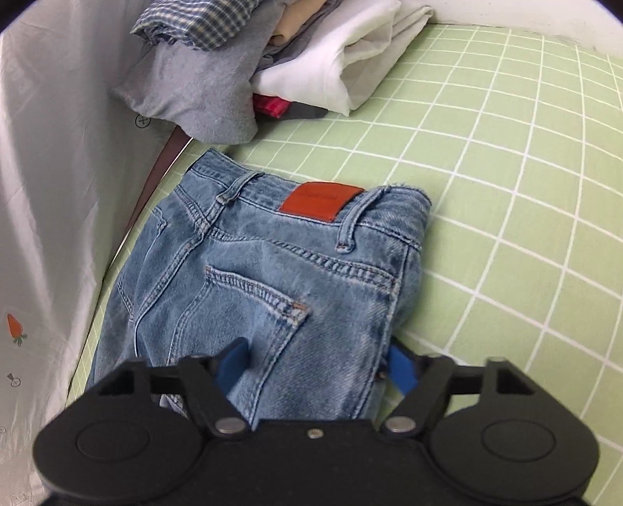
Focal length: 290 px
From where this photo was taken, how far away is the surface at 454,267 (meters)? 0.157 meters.
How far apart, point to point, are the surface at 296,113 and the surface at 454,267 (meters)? 0.240 meters.
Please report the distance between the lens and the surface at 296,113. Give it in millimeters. 288 millimeters.
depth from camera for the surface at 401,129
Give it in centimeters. 22.0 centimeters.
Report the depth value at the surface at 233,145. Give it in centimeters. 35.1 centimeters.
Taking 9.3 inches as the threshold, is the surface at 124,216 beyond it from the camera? Yep.
